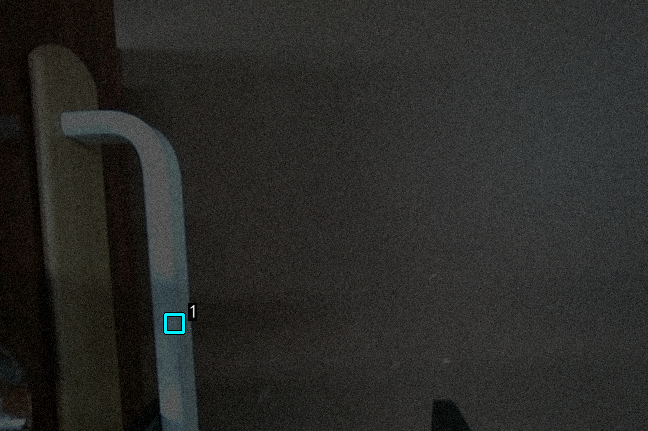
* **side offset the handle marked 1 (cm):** left by 3.6
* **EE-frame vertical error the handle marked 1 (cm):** up by 4.7
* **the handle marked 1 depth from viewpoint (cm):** 12.6
